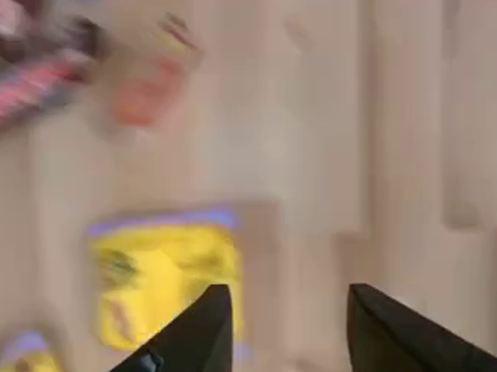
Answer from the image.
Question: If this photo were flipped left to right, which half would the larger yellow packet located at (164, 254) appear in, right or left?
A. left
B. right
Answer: B

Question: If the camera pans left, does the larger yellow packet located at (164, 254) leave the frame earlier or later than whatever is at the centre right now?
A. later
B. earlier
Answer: A

